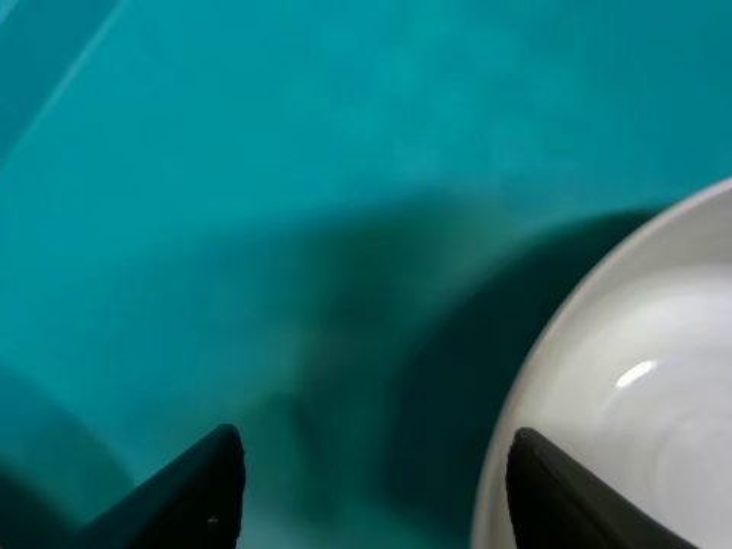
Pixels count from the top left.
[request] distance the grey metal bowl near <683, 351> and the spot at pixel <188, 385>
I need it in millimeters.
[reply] 112 millimetres or so.
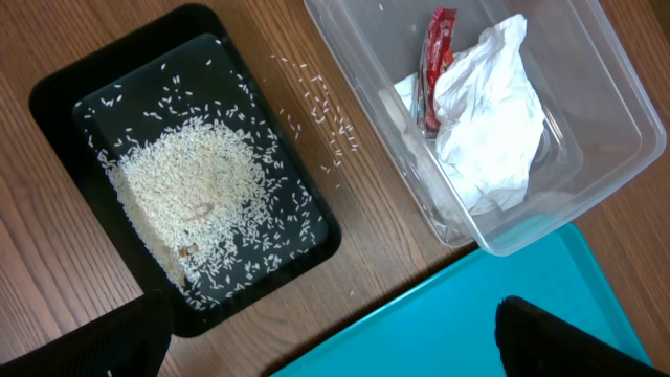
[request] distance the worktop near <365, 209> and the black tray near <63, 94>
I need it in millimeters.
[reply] 318 millimetres or so.
